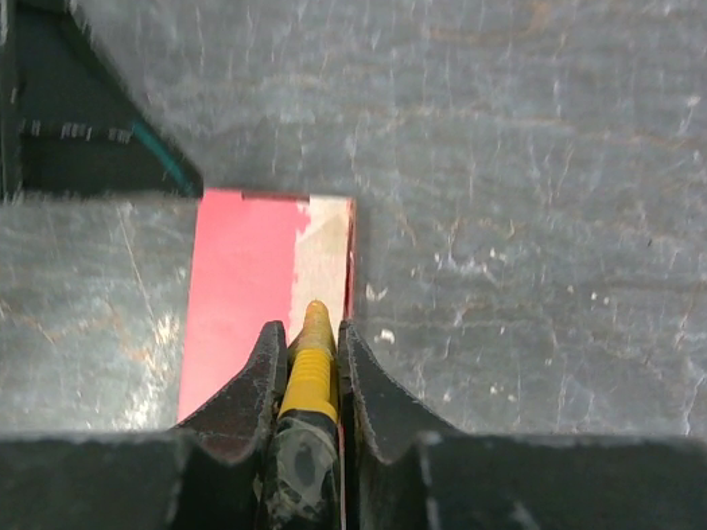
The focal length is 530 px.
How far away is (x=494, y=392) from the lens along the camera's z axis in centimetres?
28.8

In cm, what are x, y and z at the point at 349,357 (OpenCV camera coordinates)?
(-0.1, 2.0, 11.5)

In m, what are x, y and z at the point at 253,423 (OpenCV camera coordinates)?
(-0.016, 0.025, 0.081)

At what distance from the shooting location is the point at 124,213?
288 millimetres

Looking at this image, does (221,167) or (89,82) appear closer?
(89,82)

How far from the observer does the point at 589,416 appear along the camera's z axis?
11.43 inches

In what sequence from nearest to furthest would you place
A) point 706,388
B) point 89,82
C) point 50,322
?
point 89,82
point 50,322
point 706,388

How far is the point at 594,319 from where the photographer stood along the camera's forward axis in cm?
29.8

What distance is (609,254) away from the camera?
30.3 cm

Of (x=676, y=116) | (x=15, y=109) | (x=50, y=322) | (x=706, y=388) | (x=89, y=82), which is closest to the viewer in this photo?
(x=15, y=109)

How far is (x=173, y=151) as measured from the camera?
0.205m

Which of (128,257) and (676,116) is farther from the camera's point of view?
(676,116)

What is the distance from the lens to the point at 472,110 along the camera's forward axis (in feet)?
1.015

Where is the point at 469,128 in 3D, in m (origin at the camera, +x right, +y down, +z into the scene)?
(0.066, -0.079, 0.308)

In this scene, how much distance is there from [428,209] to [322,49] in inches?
4.44

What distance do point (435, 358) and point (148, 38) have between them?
247mm

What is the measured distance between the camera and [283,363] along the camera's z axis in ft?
0.370

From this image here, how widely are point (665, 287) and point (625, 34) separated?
15.2 centimetres

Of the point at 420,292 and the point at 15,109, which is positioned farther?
the point at 420,292

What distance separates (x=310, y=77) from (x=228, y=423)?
0.262 m

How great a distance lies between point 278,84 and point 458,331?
0.571ft

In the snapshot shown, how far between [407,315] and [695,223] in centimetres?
17.4

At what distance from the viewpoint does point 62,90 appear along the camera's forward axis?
0.171 meters
